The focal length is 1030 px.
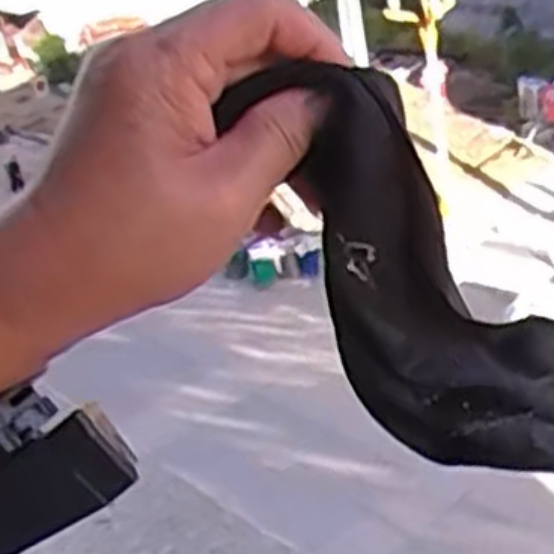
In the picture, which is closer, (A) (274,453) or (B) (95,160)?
(B) (95,160)

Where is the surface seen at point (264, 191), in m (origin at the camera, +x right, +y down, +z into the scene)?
(-0.004, -0.026, 0.320)

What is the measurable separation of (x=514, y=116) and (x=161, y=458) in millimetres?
287

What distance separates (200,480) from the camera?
556mm

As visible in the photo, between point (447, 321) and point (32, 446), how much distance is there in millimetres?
144

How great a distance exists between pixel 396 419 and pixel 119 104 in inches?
5.61

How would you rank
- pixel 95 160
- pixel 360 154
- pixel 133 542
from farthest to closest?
pixel 133 542
pixel 360 154
pixel 95 160

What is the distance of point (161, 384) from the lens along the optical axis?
1.706 ft

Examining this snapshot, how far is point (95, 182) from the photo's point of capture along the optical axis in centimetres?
27.9

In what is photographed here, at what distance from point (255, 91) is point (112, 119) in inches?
2.30

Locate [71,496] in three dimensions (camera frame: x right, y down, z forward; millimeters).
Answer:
(-61, 65, 317)

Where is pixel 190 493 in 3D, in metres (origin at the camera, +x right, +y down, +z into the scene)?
(-0.045, 0.113, 0.556)

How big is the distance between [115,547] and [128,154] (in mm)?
299

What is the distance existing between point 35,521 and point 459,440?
138mm

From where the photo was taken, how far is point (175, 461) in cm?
55.3

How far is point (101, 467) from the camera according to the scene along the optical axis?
12.43 inches

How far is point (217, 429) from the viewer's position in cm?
54.0

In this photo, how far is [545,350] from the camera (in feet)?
1.24

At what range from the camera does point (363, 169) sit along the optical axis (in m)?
0.33

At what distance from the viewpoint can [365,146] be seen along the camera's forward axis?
33.2 cm

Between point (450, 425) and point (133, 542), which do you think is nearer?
point (450, 425)

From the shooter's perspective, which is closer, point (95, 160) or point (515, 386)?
point (95, 160)

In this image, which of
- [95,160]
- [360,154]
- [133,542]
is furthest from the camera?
[133,542]
